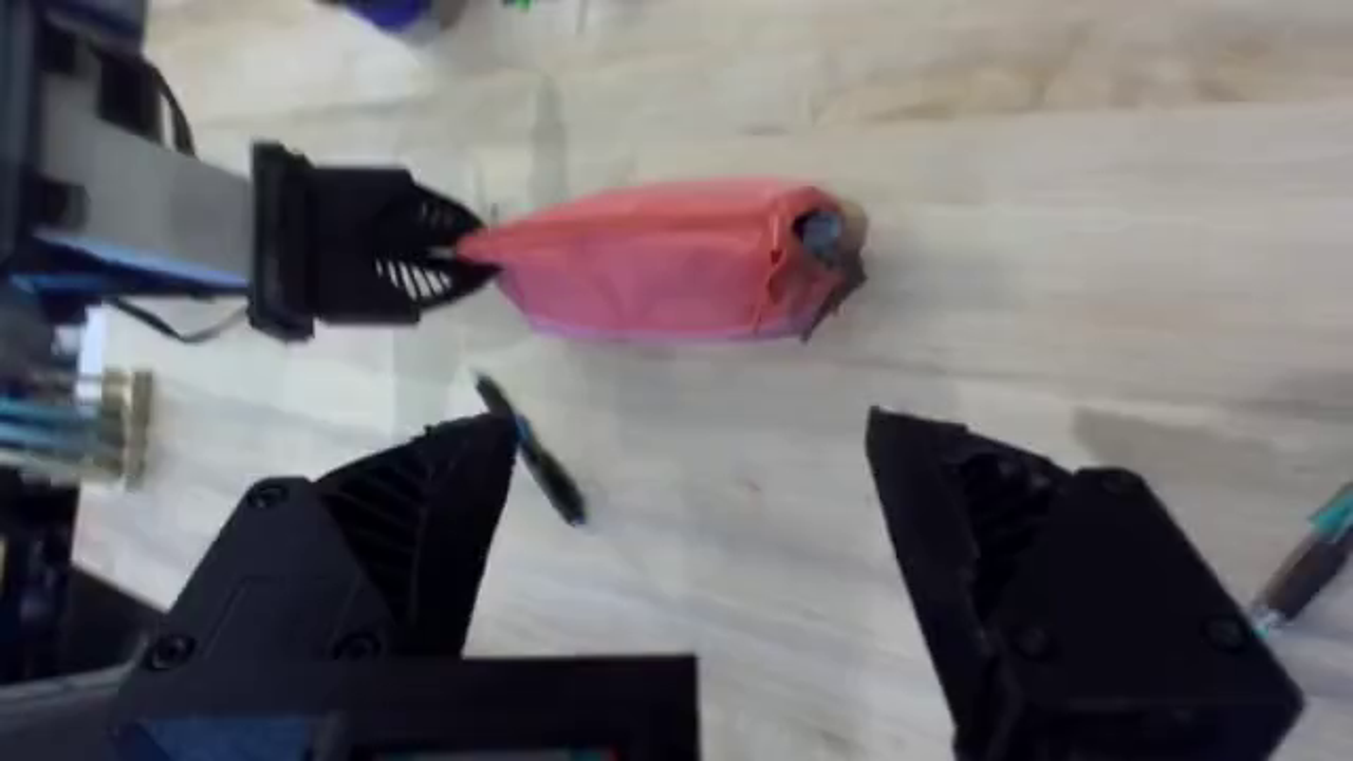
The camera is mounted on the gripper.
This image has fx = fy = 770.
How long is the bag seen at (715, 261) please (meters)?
0.226m.
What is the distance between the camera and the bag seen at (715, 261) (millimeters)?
388mm.
